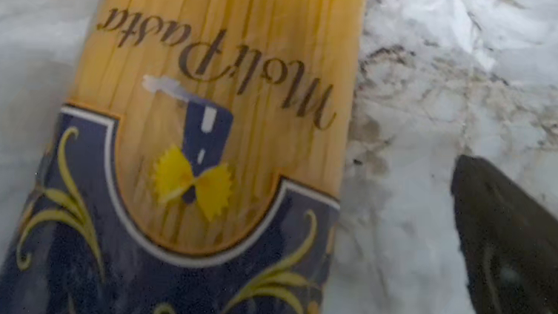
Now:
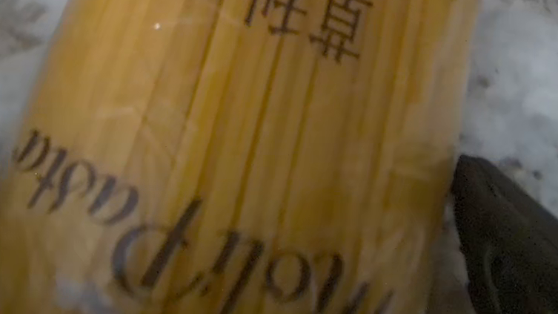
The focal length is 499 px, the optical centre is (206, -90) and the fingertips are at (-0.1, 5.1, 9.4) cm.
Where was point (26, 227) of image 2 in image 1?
[117, 59]
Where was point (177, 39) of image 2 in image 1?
out of view
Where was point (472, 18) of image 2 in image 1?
out of view
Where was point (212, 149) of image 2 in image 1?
[229, 3]
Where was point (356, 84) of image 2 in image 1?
out of view
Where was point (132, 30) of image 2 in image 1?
out of view
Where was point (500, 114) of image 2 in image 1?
[389, 19]
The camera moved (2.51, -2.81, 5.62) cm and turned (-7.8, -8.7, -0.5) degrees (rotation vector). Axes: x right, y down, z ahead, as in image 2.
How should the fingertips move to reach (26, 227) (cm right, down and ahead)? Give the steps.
Match in image 1: (117, 59)
Lens distortion: small
Without the rotation = (117, 59) rotated by (7.8, 8.7, 0.5) degrees = (194, -15)
Disparity in y = -15 - 227 = -242 px
Pixels from centre = -15 - (-90) = 75 px
Depth = (focal length * move down - pixels from centre * move ahead) / disparity = (499 * (-2.81) - 75 * 5.62) / (-242) = (-1402.19 - 421.5) / (-242) = -1823.69 / (-242) = 7.5 cm
Right of the camera: about -2.7 cm
Down from the camera: about 4.4 cm
From the fingertips = (right, down, depth) - fingertips = (-2.7, 4.4, 7.5) - (-0.1, 5.1, 9.4) = (-2.6, -0.7, -1.9) cm
If I closed now, would that point be between the fingertips? maybe
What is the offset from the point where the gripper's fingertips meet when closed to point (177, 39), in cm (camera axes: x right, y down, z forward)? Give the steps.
Match in image 1: out of view, so can't triangulate
Depth by eye: about 8.2 cm
Right of the camera = (x - centre x) * depth / focal length = (177 - 206) * 8.2 / 499 = -0.5 cm
Down from the camera = (y - centre y) * depth / focal length = (39 - (-90)) * 8.2 / 499 = 2.1 cm
From the fingertips = (right, down, depth) - fingertips = (-0.5, 2.1, 8.2) - (-0.1, 5.1, 9.4) = (-0.4, -3.0, -1.2) cm
If I closed now, would that point be between the fingertips? no
